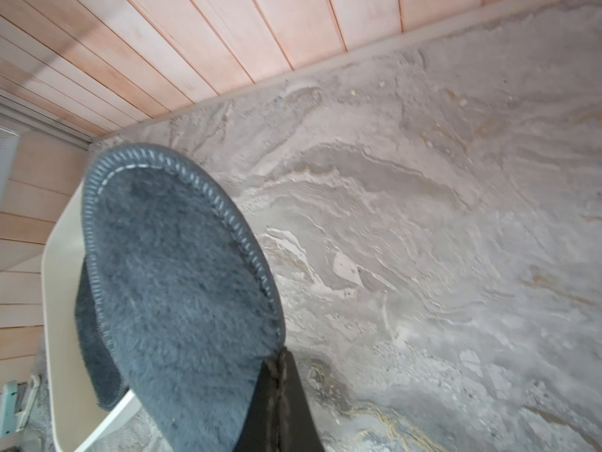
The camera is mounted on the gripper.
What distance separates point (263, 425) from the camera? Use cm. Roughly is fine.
That's 6 centimeters.
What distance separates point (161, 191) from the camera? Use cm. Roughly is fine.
That's 9 centimeters.
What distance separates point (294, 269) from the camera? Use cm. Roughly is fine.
That's 28 centimeters.
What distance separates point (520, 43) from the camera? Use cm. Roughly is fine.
That's 22 centimeters.
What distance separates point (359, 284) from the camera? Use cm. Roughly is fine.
That's 24 centimeters.
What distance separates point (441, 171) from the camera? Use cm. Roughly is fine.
That's 23 centimeters.
